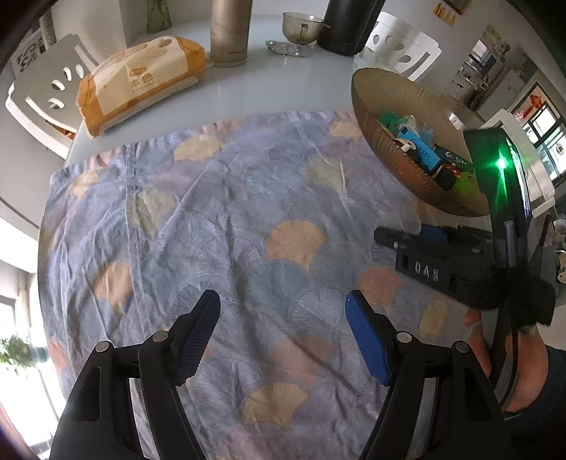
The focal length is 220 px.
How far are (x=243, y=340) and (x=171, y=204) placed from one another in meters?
0.136

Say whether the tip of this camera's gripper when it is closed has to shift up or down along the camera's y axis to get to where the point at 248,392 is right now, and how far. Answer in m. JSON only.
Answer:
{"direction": "down", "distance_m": 0.091}

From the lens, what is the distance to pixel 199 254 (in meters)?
0.174

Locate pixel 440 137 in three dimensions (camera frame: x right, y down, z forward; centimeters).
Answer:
(28.3, -17.4, 27.6)

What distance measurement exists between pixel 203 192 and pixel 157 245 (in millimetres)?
65

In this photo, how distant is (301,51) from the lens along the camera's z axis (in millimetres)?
352

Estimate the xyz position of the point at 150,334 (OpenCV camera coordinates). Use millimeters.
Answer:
(-108, 81, 143)

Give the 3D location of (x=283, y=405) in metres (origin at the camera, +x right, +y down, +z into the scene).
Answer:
(0.002, 0.140, 0.140)

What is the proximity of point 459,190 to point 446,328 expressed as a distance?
0.194 metres

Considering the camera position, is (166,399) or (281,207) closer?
(166,399)

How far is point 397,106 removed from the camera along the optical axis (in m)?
0.277

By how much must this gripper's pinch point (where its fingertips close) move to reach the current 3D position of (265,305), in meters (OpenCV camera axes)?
(-0.011, 0.021, 0.039)

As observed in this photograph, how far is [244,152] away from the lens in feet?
0.717

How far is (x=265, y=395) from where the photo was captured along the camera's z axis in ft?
0.465

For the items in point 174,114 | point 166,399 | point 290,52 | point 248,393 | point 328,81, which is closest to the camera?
point 166,399

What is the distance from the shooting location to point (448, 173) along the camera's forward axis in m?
0.235

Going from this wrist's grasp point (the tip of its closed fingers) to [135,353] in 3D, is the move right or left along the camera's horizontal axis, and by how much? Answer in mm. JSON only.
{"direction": "left", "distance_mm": 56}

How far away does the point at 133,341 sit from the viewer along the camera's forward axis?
0.137 m

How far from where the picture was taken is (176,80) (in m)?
0.222

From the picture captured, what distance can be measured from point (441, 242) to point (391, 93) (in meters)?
0.285

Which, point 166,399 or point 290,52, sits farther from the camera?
point 290,52

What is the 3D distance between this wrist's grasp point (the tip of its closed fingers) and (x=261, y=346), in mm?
61

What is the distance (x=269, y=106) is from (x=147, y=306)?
0.274 meters

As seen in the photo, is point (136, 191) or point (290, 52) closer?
point (136, 191)

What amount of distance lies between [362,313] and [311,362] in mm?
96

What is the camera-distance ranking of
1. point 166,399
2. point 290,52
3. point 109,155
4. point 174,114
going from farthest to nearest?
point 290,52 → point 174,114 → point 109,155 → point 166,399

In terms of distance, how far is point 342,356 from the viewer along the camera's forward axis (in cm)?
16.3
